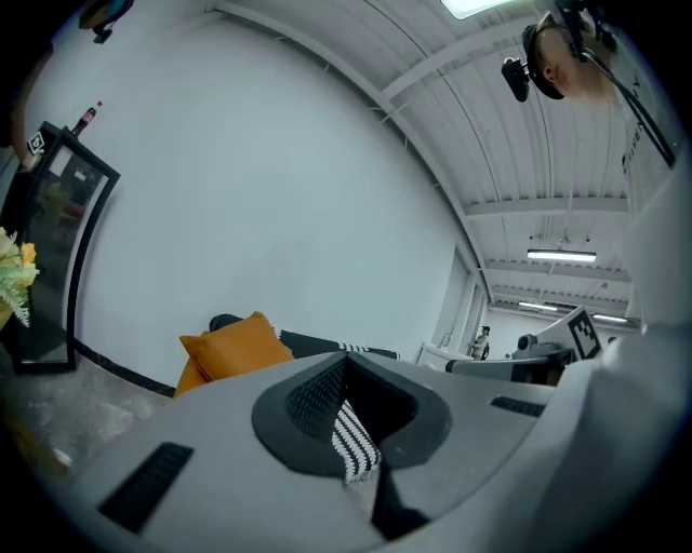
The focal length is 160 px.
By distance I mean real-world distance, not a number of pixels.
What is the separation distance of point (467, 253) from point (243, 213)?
11.286 feet

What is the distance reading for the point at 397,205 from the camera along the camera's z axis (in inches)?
54.82

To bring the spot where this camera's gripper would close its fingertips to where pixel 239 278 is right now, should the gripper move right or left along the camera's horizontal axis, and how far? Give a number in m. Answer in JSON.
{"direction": "left", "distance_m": 0.546}

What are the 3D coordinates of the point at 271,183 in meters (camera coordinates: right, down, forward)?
(-0.410, -0.517, 0.799)

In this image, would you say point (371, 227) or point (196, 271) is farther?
point (371, 227)

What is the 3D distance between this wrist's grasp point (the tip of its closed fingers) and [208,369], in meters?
0.495

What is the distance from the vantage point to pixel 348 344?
1.169 metres

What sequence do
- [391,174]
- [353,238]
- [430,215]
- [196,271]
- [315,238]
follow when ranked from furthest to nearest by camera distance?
[430,215], [391,174], [353,238], [315,238], [196,271]

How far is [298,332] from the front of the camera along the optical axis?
3.098ft

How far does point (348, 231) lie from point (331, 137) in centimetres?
71.9

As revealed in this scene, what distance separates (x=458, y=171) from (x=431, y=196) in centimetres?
49.3

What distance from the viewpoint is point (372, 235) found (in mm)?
1239

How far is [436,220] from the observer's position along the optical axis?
6.032 feet

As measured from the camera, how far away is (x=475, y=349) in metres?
3.253

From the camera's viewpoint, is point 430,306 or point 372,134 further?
point 430,306

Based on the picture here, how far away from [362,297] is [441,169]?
1.910 m

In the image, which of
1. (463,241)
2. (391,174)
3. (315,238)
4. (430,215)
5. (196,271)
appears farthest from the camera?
(463,241)

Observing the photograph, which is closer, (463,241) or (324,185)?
(324,185)

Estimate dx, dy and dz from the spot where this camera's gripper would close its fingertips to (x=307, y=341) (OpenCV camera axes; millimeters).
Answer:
(-231, 344, 804)

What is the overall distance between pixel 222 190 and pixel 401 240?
4.573 ft

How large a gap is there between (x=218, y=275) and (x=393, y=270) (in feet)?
4.135

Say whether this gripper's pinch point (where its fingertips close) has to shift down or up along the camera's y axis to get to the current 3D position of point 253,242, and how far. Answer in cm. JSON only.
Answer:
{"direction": "up", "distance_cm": 22.4}

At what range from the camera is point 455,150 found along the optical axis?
134.5cm

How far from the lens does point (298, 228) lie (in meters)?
0.912

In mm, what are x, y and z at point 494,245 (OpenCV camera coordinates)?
(2887, -568, 2475)

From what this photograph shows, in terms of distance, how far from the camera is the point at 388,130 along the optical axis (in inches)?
51.36

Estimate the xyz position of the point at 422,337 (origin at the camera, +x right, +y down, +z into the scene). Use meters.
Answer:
(0.932, 0.759, 1.795)
